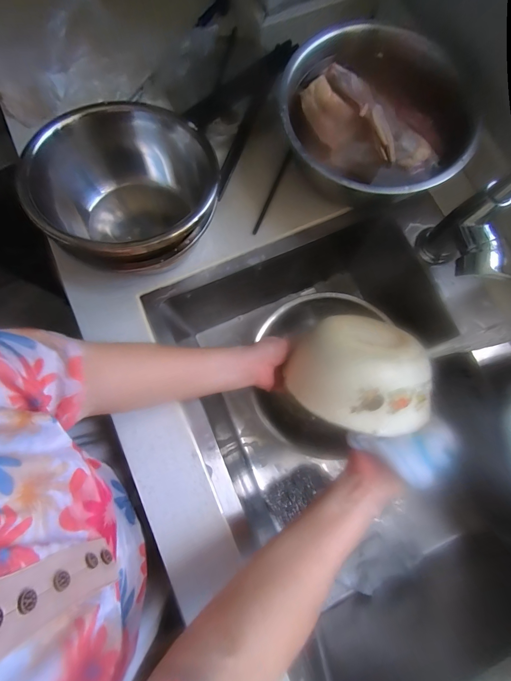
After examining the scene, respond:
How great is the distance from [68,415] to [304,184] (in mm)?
409

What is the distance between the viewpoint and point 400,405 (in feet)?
1.14

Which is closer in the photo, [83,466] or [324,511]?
[83,466]

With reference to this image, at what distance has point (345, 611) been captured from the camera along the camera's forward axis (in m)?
0.53

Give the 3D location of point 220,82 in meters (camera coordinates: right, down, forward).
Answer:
(-0.051, -0.373, 0.437)

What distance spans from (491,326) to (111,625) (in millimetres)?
550

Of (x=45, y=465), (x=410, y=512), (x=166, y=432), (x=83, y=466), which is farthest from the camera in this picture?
(x=410, y=512)

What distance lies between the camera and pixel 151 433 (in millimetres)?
383

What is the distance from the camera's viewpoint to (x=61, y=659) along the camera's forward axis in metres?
0.17

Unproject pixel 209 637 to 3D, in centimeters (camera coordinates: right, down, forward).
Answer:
(-3.6, 23.4, 23.8)

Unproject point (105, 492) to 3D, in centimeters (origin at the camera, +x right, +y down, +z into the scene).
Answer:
(-14.1, 14.3, 28.4)

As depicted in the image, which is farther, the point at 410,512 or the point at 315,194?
the point at 410,512

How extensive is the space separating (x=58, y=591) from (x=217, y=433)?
0.37 metres

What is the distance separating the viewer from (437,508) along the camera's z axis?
532 millimetres

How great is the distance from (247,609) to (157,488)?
0.544ft

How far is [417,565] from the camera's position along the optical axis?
0.51 metres

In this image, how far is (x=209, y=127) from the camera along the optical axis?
436mm

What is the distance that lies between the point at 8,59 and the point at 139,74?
0.19 m

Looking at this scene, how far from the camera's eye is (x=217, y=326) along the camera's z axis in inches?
23.10

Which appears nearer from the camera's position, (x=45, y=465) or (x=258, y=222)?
(x=45, y=465)

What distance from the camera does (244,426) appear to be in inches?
22.30

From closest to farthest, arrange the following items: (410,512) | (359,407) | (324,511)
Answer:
(324,511)
(359,407)
(410,512)

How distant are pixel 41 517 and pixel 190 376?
0.18 meters
